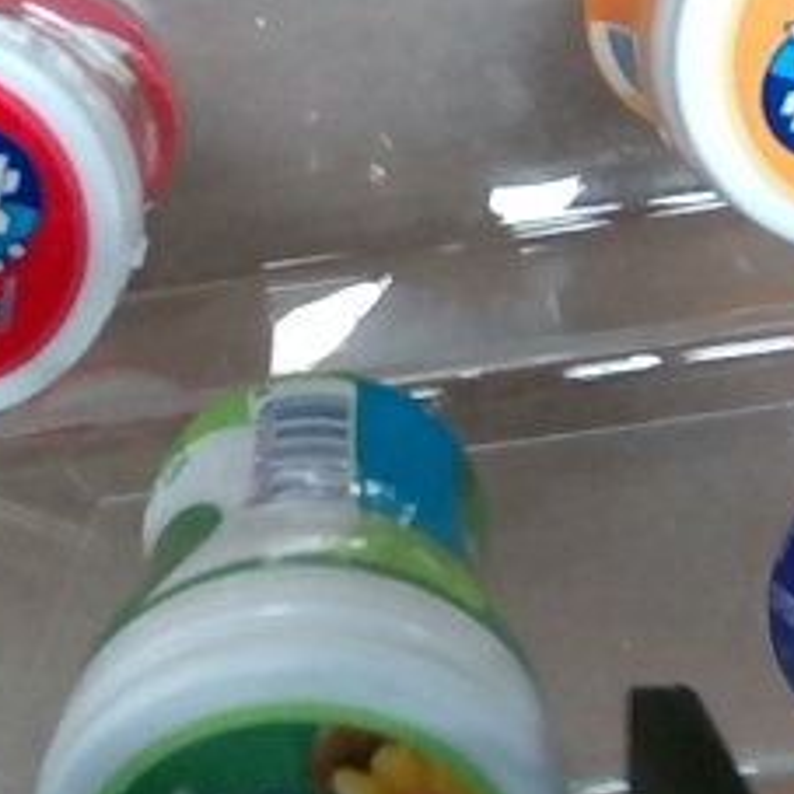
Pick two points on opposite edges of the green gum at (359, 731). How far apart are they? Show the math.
Physical size ~ 4.8 cm
Edge pixels: (57, 731), (547, 731)
Size in pixels = 547 - 57 = 490 px
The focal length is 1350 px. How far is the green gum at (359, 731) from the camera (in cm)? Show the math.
Distance from the camera = focal length * physical size / size in pixels = 1350 * 4.8 / 490 = 13.2 cm
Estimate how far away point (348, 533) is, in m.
0.151
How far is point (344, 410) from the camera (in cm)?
18.9
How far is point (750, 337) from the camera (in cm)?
20.5
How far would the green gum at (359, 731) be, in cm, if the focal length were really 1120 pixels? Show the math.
Distance from the camera = focal length * physical size / size in pixels = 1120 * 4.8 / 490 = 11.0 cm
